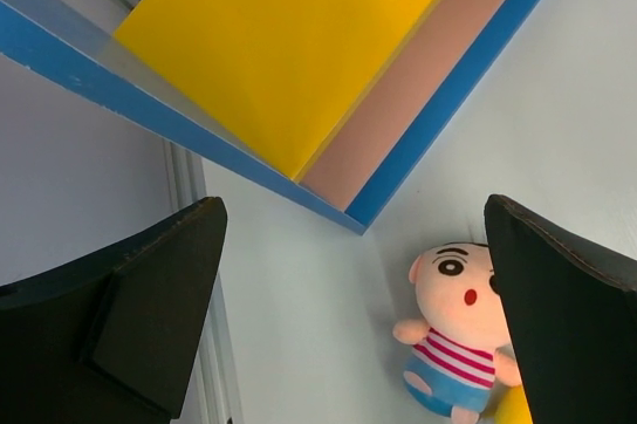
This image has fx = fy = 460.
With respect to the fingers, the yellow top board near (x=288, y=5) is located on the left.
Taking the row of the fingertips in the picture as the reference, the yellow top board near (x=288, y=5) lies above it.
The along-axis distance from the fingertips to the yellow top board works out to 21 centimetres.
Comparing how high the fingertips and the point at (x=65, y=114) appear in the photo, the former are lower.
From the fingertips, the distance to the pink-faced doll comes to 35 centimetres.
